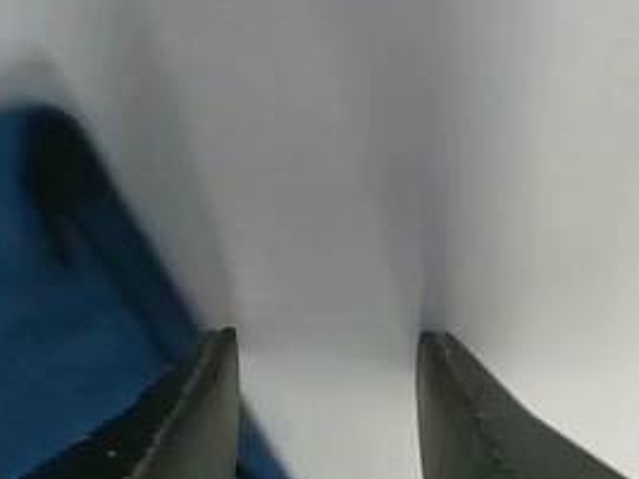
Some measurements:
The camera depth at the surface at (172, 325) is 162 millimetres.
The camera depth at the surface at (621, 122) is 142 millimetres.
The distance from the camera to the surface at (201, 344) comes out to 147 millimetres.
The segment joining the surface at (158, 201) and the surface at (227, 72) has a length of 25 millimetres.
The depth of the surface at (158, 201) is 154 millimetres.
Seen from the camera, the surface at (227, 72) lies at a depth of 145 millimetres.
